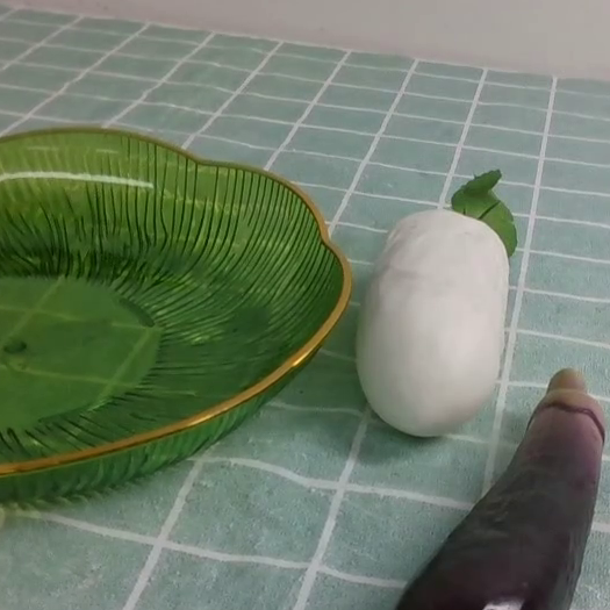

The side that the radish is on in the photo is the right.
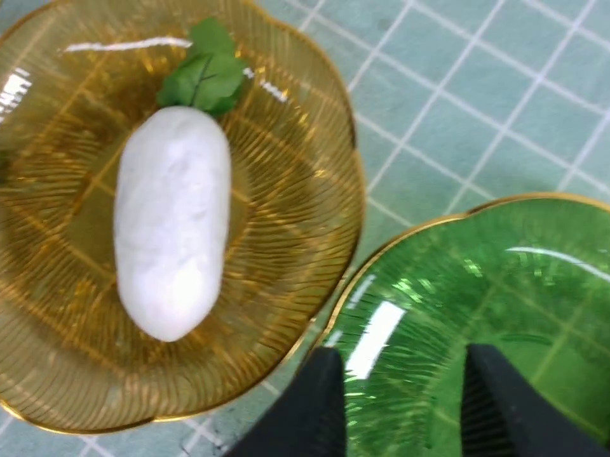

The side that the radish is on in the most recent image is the left.
